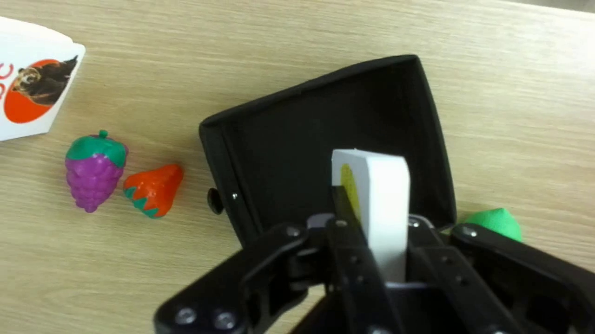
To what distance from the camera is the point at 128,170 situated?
0.327 m

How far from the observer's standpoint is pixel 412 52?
296 millimetres

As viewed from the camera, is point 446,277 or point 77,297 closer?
point 446,277

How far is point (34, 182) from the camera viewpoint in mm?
331

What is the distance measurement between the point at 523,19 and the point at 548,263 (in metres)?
0.267

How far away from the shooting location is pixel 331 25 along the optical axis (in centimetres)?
29.2

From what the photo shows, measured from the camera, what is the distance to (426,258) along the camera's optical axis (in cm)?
9.9

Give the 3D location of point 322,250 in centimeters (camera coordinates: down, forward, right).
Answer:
(2.9, 12.1, 0.9)

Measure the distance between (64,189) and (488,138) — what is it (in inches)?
16.00

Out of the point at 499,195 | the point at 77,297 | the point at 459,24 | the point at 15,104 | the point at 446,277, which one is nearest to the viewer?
the point at 446,277

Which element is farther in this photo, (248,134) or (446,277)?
(248,134)

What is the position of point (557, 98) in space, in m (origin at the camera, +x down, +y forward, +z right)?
(-0.063, 0.304, 0.232)

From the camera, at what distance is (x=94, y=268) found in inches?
13.94

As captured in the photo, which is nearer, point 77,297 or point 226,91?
point 226,91

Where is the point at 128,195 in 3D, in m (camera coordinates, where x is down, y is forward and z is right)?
(0.023, 0.288, -0.142)

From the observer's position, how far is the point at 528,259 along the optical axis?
0.105m

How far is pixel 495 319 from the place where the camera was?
0.073 metres

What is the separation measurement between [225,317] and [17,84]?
27.3 centimetres

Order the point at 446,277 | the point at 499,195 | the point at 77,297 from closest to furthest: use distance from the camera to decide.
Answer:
1. the point at 446,277
2. the point at 499,195
3. the point at 77,297

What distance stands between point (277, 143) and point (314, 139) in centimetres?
3.5

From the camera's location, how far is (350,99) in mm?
304

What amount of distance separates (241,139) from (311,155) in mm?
67
